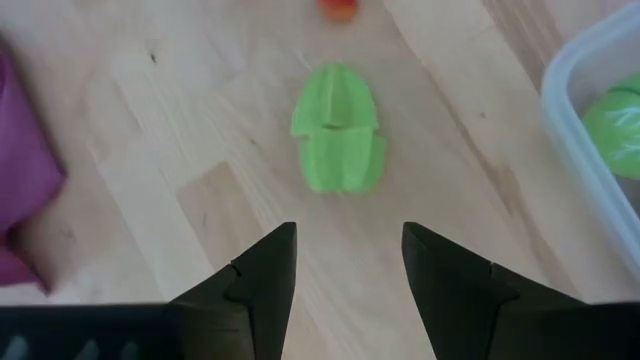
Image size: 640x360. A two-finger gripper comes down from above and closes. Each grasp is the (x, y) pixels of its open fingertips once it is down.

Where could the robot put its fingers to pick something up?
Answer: [[284, 142], [396, 119]]

